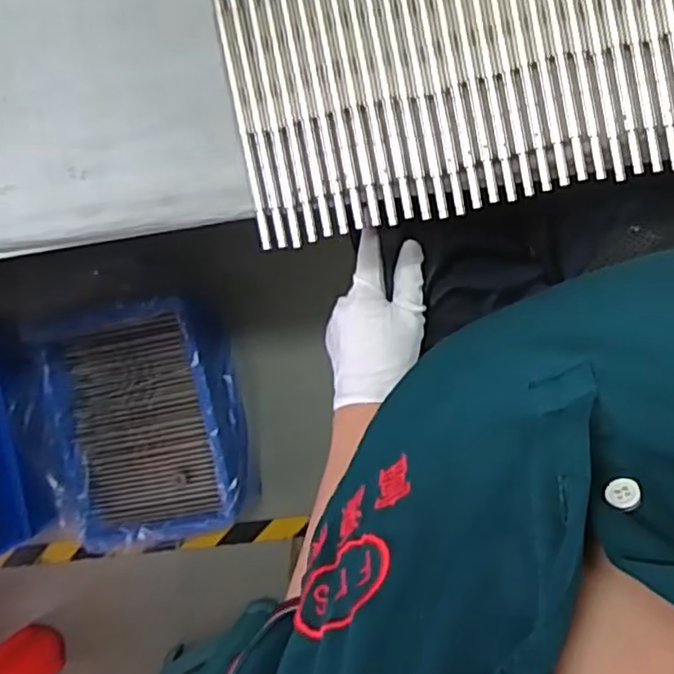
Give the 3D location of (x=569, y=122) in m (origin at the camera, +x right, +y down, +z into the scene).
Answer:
(0.128, -0.118, 0.322)

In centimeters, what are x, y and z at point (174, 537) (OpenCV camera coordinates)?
(-26.4, 34.8, 131.5)

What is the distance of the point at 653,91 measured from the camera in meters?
0.303

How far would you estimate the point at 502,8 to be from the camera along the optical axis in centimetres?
32.5

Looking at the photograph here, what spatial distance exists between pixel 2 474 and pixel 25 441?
65mm

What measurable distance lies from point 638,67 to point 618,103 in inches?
0.84

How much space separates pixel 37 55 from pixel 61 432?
1.003 meters

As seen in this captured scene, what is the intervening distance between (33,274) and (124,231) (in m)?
0.929

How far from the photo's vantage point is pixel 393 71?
14.01 inches

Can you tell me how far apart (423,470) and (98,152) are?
315mm

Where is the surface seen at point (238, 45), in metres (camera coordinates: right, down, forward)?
(-0.054, -0.176, 0.389)

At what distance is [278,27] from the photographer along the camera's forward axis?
37.8cm

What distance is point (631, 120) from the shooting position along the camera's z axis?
31.0cm

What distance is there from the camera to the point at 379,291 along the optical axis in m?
0.482

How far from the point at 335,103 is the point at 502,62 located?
10.0cm

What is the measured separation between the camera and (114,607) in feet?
5.424

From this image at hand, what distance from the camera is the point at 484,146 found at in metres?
0.342

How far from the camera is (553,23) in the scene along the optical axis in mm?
316
